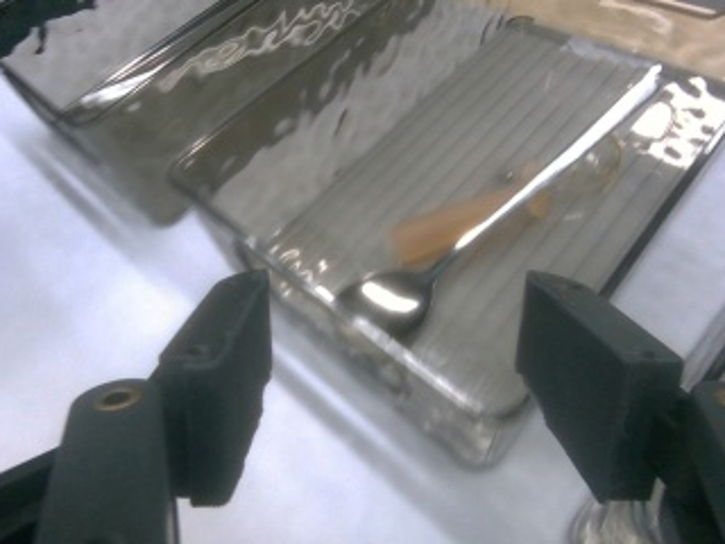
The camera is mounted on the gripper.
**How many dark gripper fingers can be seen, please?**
Two gripper fingers

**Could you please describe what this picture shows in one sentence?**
A dark two-fingered gripper is held over a white surface near clear, shiny dishes, with a silver metal spoon and an orange-brown item at the ridged one.

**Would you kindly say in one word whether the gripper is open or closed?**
Open

**What depth would a depth sensor at the camera report for the spoon near (461, 243), in centimeters? Roughly is fine.**
24 cm

**Point (331, 71) — depth, in centimeters? Roughly is fine.**
23 cm

**From where this photo was taken, how far away is point (565, 125), in centimeters? Roughly is fine.**
27 cm

**Could you estimate how far point (236, 386) is from the camera, in centimeters? Roughly is fine.**
8 cm

